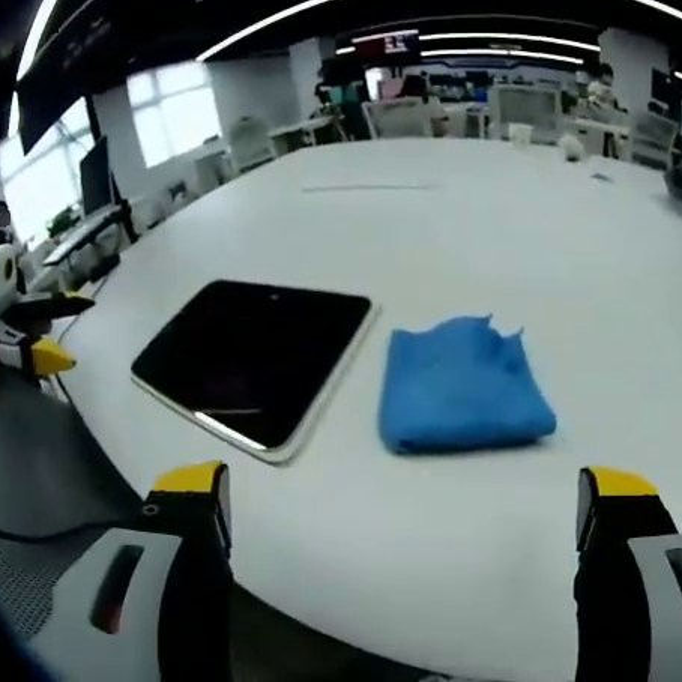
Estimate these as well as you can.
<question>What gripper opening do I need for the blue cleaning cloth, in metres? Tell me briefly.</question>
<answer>Measured across, the blue cleaning cloth comes to 0.094 metres.</answer>
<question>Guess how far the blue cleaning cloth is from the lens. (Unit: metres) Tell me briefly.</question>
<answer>The distance from the camera to the blue cleaning cloth is 0.179 metres.</answer>
